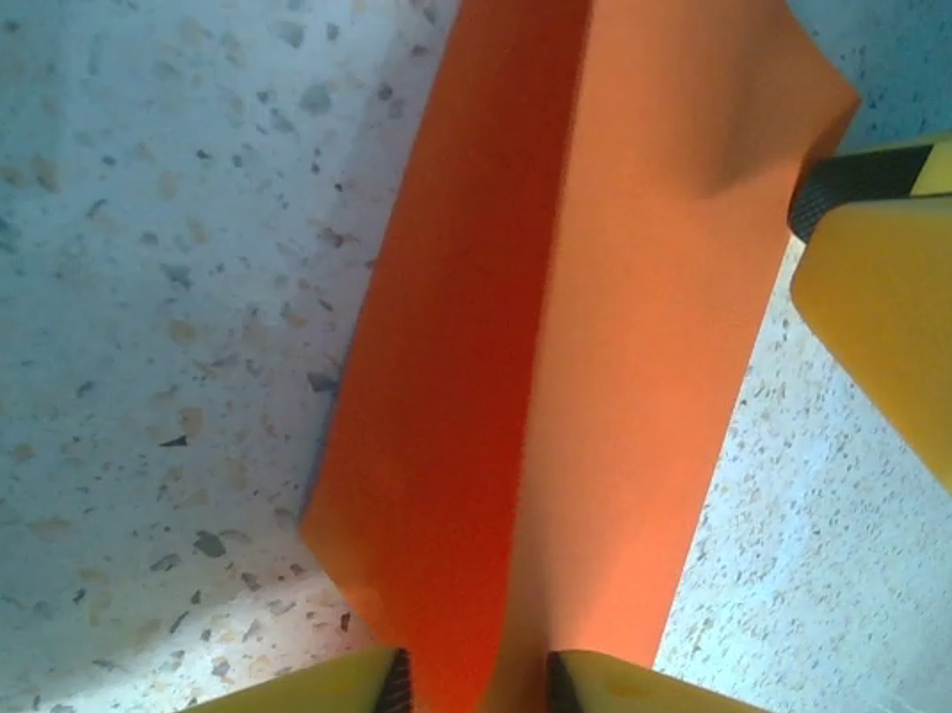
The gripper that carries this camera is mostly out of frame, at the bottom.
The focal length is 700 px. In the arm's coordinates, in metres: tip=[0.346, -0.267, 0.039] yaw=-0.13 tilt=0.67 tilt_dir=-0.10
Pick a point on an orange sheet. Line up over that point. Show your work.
Orange sheet: pixel (586, 232)
Spot straight below the gripper: (465, 666)
Offset right in the image ≈ 0.039 m
Offset up in the image ≈ 0.051 m
Image right, in the arm's axes = (cos(yaw), sin(yaw)) = (cos(-0.13), sin(-0.13)) = (0.992, -0.130)
Image up, in the arm's axes = (-sin(yaw), cos(yaw)) = (0.130, 0.992)
Move = offset right × image right + offset up × image up = 0.039 × (0.992, -0.130) + 0.051 × (0.130, 0.992) = (0.045, 0.046) m
New position = tip + move = (0.346, -0.267) + (0.045, 0.046) = (0.391, -0.221) m
Distance to move = √(0.045² + 0.046²) = 0.064 m
Lined up to begin with (within 0.02 m)? 0.064 ≥ 0.02, so no
